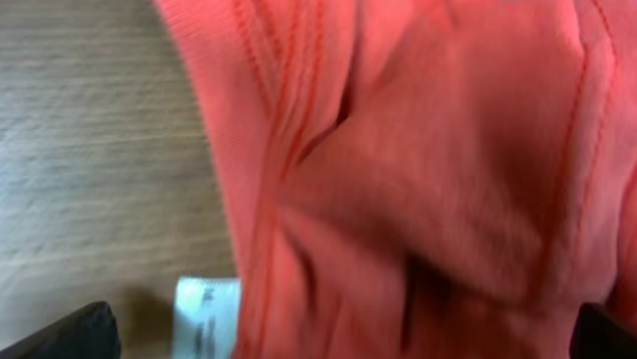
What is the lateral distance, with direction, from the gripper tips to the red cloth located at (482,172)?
Right: 1.1 inches
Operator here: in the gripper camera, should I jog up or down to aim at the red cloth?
Up
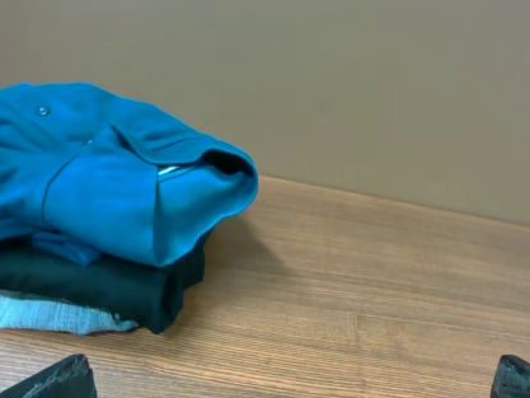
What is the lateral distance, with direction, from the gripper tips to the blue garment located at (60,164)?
Left: 7.1 inches
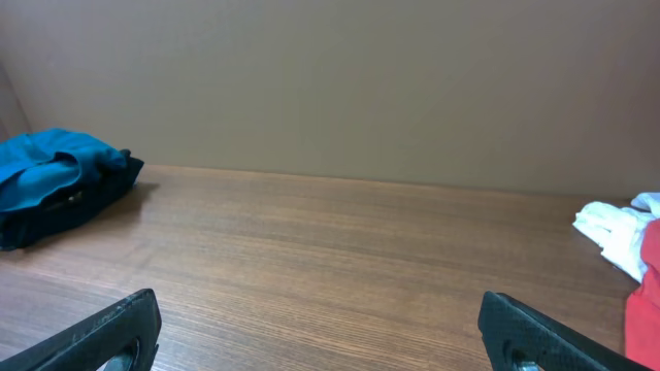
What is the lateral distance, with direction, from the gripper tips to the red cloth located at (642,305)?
Right: 12.1 inches
